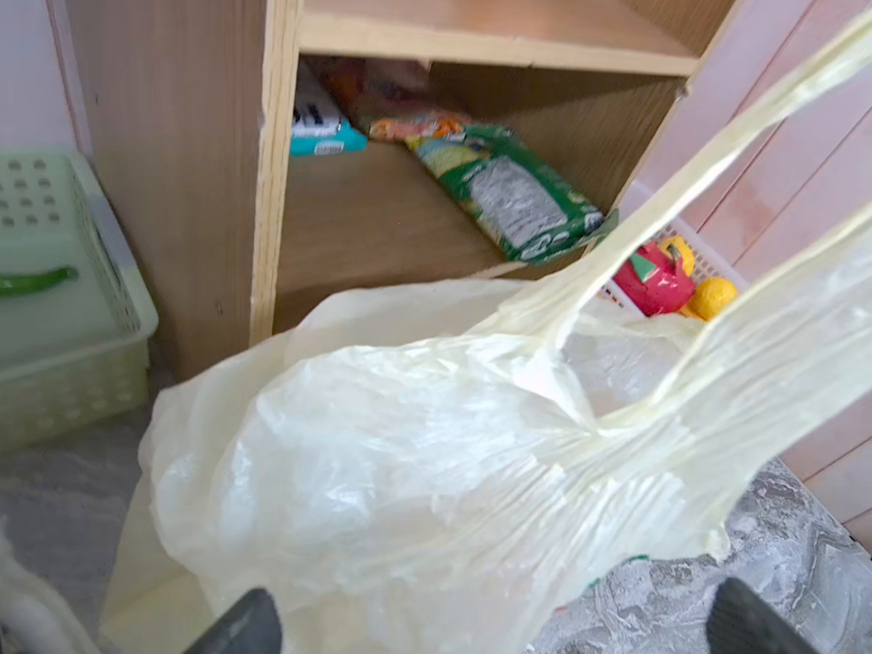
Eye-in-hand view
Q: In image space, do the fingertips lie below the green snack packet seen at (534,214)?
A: Yes
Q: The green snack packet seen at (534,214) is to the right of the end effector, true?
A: Yes
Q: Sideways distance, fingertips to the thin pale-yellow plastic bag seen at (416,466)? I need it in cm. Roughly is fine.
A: 2 centimeters to the left
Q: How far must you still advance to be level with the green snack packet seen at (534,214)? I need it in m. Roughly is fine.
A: 0.30 meters
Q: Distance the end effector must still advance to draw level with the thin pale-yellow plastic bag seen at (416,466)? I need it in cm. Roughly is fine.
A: 5 centimeters
